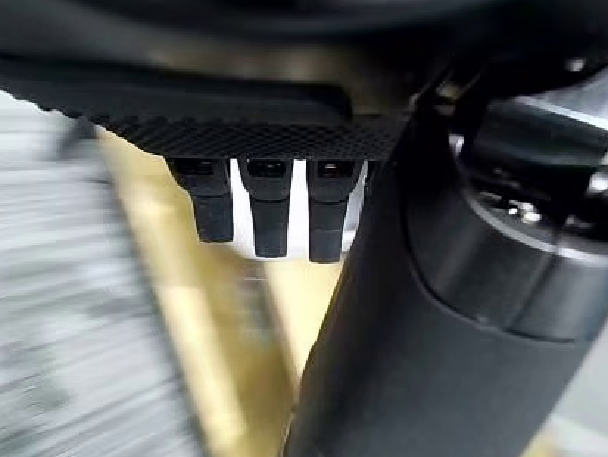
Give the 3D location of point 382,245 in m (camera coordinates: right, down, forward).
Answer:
(0.010, 0.002, 0.058)

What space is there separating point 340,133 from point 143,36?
3.3 cm

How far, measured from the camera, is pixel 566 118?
0.052m

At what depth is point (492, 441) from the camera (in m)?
0.064

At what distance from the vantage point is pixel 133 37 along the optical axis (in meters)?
0.054

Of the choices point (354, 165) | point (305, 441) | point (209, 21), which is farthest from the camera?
point (354, 165)

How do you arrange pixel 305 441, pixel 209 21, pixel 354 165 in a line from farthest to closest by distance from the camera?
pixel 354 165, pixel 305 441, pixel 209 21

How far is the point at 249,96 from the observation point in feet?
0.199

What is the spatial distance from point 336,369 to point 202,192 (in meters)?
0.081

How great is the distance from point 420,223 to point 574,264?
1.7 centimetres

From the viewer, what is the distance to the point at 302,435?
0.260 feet

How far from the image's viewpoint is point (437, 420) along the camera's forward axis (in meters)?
0.063

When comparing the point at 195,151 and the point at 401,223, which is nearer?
the point at 401,223

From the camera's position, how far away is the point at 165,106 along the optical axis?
65 mm

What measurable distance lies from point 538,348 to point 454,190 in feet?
0.075

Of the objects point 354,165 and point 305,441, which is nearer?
point 305,441

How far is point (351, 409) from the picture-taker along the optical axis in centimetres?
6.8

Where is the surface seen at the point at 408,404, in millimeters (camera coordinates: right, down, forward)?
(15, 25, 63)

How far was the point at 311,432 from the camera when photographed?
0.253 feet

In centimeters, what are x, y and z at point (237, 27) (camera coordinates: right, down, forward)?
(-0.7, -2.3, 5.1)
